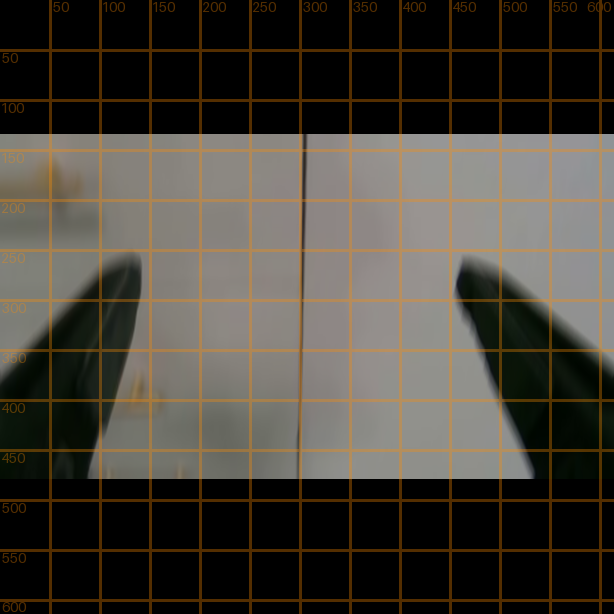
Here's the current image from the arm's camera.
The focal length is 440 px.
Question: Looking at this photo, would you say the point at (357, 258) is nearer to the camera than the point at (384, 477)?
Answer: yep

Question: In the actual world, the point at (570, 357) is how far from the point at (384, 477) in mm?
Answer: roughly 699 mm

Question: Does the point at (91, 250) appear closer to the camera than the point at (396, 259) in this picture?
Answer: yep

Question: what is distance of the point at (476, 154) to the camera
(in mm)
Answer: roughly 291 mm

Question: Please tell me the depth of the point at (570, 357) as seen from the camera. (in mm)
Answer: roughly 91 mm

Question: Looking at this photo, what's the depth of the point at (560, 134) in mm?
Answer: roughly 286 mm

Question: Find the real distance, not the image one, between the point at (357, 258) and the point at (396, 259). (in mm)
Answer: roughly 32 mm

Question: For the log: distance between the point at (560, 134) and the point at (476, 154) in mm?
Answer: roughly 52 mm

